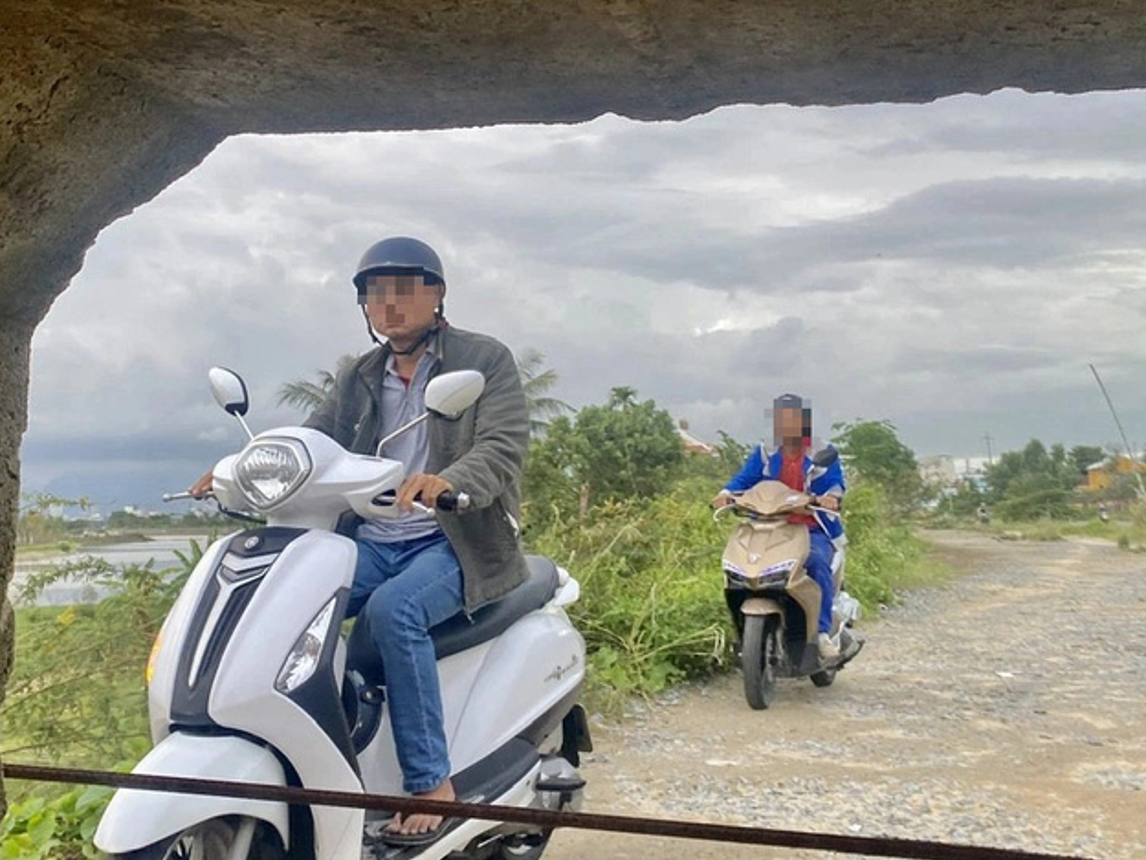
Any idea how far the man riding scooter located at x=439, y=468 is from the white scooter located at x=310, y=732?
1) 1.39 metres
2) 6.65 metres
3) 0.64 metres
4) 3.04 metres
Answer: 3)
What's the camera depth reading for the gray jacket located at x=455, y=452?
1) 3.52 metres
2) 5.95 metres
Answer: 1)
